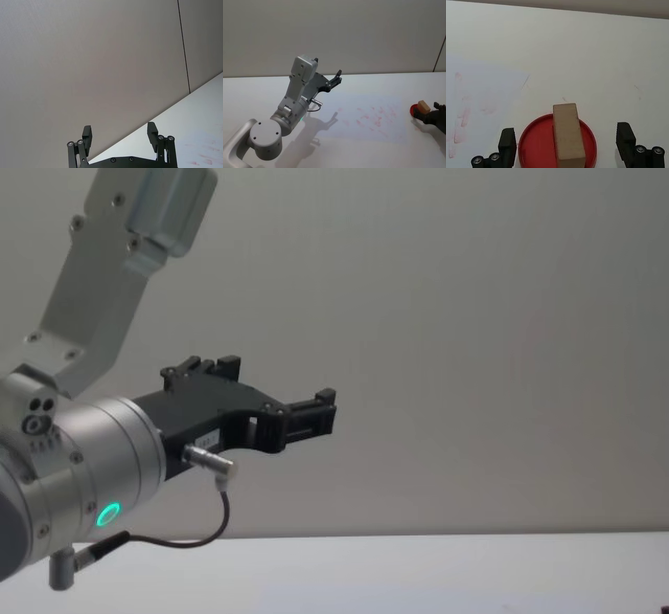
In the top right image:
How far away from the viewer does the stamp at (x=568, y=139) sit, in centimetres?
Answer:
Somewhere near 17.9 centimetres.
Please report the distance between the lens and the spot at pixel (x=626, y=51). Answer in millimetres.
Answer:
Looks like 303 millimetres.
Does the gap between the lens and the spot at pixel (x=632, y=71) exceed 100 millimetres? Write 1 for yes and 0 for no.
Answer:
1
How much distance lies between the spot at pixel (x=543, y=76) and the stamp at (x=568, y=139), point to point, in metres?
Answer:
Roughly 0.115 metres in a straight line.
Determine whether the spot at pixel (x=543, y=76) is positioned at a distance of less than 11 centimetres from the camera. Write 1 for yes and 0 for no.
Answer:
0
